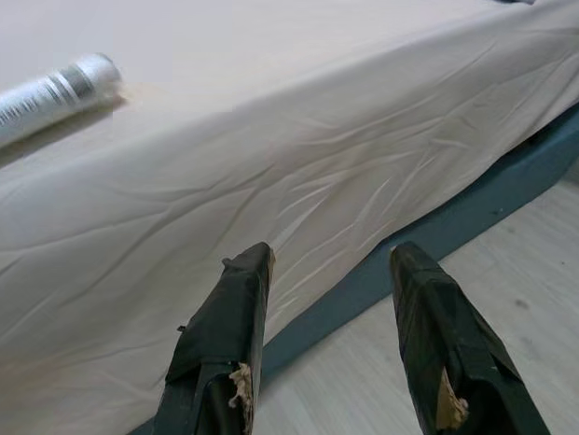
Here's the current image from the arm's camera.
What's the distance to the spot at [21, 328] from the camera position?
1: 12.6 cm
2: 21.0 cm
2
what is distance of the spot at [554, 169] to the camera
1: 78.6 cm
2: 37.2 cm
1
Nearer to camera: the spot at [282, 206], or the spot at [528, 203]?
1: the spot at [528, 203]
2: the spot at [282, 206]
2
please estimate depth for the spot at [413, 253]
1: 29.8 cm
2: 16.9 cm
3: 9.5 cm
3
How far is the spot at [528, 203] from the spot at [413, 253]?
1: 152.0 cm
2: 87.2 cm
2
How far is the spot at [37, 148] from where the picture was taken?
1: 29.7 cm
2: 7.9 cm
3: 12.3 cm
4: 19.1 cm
4
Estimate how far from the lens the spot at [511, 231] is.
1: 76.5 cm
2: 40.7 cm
1
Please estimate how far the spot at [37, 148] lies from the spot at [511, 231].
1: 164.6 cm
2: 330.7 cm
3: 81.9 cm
3
